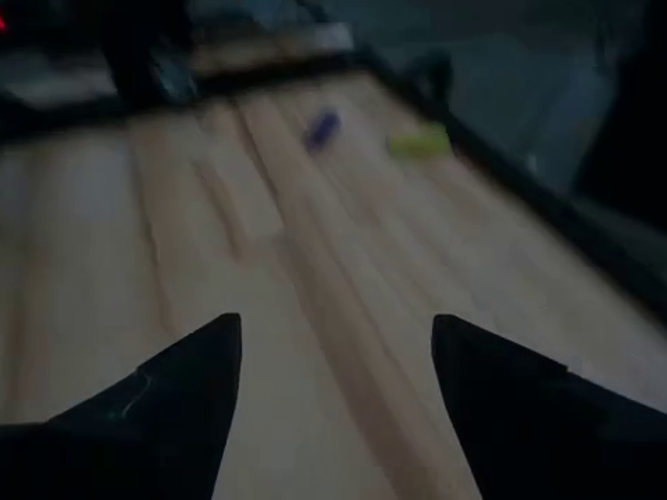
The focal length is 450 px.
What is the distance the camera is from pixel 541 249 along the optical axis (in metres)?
0.463

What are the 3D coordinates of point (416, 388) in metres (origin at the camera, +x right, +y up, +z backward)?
(0.063, -0.106, -0.352)

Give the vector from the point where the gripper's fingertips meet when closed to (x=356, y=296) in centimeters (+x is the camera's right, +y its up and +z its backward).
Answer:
(1.8, -2.3, -30.4)

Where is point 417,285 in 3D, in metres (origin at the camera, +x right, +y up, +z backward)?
(0.077, -0.033, -0.425)

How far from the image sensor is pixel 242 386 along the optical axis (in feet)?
1.135

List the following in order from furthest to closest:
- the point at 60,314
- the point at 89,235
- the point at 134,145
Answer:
the point at 134,145 → the point at 89,235 → the point at 60,314

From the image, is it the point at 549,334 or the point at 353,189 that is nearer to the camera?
the point at 549,334

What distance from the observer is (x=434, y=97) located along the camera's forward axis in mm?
657

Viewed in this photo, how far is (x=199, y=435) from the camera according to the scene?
73 mm

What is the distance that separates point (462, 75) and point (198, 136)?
2.421 m

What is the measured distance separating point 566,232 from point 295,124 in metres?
0.360

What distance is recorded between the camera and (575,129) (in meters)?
2.252

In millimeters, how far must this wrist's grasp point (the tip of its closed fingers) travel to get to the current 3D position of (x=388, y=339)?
281

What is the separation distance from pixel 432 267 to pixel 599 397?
1.235 feet

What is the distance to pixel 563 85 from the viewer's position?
258.2 cm

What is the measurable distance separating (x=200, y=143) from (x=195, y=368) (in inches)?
22.00

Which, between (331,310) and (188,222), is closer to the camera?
(331,310)

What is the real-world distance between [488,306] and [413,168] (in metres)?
0.209

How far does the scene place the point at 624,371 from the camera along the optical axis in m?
0.370

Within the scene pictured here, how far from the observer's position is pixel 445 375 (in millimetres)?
101

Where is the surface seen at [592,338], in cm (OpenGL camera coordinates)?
(21.5, -7.4, -39.2)

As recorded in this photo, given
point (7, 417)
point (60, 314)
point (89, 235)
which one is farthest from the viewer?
point (89, 235)

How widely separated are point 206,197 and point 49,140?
27.1 cm

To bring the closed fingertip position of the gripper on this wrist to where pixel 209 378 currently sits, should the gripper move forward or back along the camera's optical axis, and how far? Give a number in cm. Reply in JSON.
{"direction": "back", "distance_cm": 3.3}

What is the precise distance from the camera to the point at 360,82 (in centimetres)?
71.5

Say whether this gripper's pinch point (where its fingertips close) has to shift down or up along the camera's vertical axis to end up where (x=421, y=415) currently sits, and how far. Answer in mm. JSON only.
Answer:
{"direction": "down", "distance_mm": 103}

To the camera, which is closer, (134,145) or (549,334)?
(549,334)
